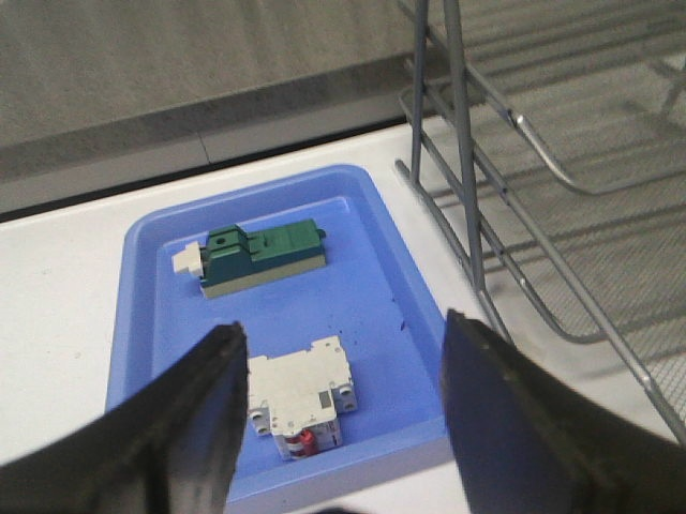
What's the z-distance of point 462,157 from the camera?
15.2 in.
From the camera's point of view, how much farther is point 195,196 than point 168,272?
3.9 in.
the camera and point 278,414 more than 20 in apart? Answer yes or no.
No.
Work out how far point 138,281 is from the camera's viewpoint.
19.7 in.
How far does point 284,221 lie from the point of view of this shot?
22.3 in.
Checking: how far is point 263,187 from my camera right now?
22.4 in.
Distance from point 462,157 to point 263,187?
9.9 in.
